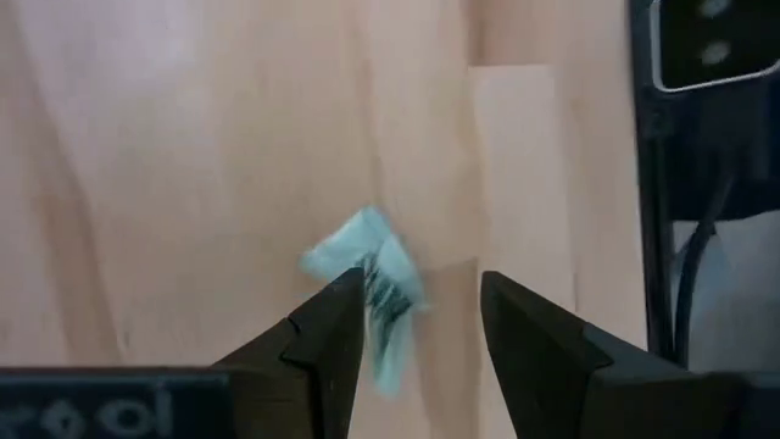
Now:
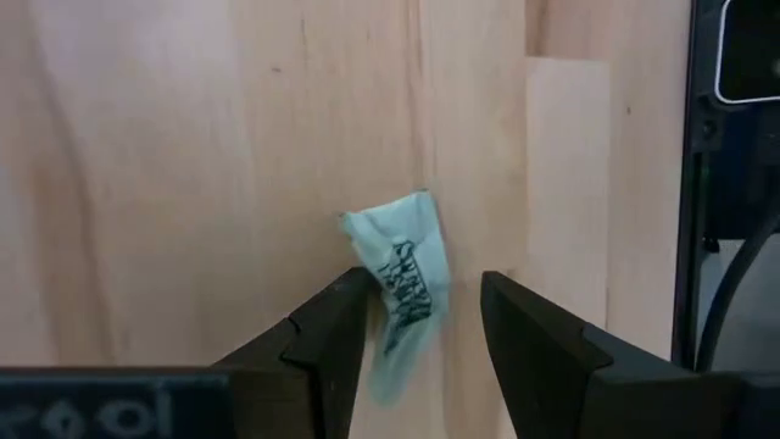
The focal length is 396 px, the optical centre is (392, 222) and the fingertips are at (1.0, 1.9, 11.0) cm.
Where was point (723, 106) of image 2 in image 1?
[664, 95]
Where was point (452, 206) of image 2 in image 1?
[413, 214]
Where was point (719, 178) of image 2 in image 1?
[669, 162]
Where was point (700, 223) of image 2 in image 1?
[662, 204]
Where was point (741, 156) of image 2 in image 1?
[686, 139]
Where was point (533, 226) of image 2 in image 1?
[493, 225]
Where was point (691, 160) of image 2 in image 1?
[646, 147]
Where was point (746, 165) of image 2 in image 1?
[691, 147]
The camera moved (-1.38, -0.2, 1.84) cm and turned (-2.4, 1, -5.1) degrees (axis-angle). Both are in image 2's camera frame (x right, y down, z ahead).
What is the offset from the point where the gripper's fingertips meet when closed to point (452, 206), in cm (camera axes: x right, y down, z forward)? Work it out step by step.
Match in image 1: (413, 214)
Lens distortion: small
Without the rotation = (413, 214) rotated by (2.4, -1, 5.1) degrees = (407, 199)
Shift in x = 407 - 452 = -45 px
Pixels from centre = 407 - 392 = 15 px
Depth = (focal length * move right - pixels from centre * move ahead) / shift = (396 * (-1.38) - 15 * 1.84) / (-45) = (-546.48 - 27.6) / (-45) = -574.08 / (-45) = 12.8 cm
Right of the camera = (x - centre x) * depth / focal length = (452 - 392) * 12.8 / 396 = 1.9 cm
Down from the camera = (y - centre y) * depth / focal length = (206 - 222) * 12.8 / 396 = -0.5 cm
Offset = (right, down, depth) - fingertips = (1.9, -0.5, 12.8) - (1.0, 1.9, 11.0) = (0.9, -2.4, 1.8) cm
Would the fingertips close on that exact spot? no
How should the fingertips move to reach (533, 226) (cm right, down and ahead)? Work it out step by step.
Match in image 1: (493, 225)
Lens distortion: small
Without the rotation = (493, 225) rotated by (2.4, -1, 5.1) degrees = (486, 217)
Shift in x = 486 - 533 = -47 px
Pixels from centre = 486 - 392 = 94 px
Depth = (focal length * move right - pixels from centre * move ahead) / shift = (396 * (-1.38) - 94 * 1.84) / (-47) = (-546.48 - 172.96) / (-47) = -719.44 / (-47) = 15.3 cm
Right of the camera = (x - centre x) * depth / focal length = (533 - 392) * 15.3 / 396 = 5.4 cm
Down from the camera = (y - centre y) * depth / focal length = (226 - 222) * 15.3 / 396 = 0.2 cm
Offset = (right, down, depth) - fingertips = (5.4, 0.2, 15.3) - (1.0, 1.9, 11.0) = (4.4, -1.7, 4.3) cm
Would the fingertips close on that exact spot? no
